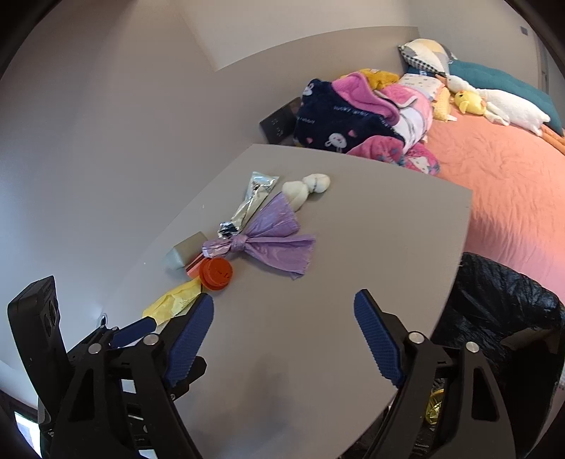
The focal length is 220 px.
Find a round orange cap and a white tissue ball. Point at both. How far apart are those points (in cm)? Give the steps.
Round orange cap: at (215, 273), depth ≈ 25.3 cm
White tissue ball: at (303, 189), depth ≈ 30.4 cm
Offset in the image plane ≈ 15.9 cm
Depth offset = 30.4 − 25.3 = 5.1 cm
Straight-line distance = √(offset in the image plane² + depth offset²) = √(15.9² + 5.1²) = 16.7 cm
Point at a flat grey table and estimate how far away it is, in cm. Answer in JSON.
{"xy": [335, 317], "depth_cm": 20.5}
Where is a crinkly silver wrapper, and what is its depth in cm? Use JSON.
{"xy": [252, 201], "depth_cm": 33.6}
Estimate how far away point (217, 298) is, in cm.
27.3
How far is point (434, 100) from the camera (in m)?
0.756
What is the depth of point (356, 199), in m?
0.285
